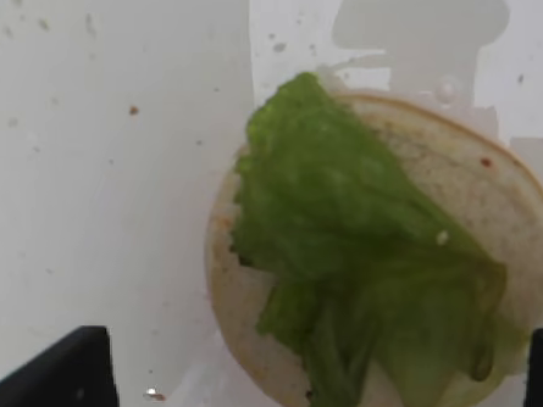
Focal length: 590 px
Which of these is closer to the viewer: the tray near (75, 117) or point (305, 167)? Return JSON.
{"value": "point (305, 167)"}
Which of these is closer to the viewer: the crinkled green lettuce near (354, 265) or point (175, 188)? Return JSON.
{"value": "crinkled green lettuce near (354, 265)"}
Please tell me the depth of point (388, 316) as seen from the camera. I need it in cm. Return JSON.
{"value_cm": 13.5}
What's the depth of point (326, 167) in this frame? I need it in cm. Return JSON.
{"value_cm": 13.1}
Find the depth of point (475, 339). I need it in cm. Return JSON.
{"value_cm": 13.6}
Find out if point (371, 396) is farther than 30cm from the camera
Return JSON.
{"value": false}
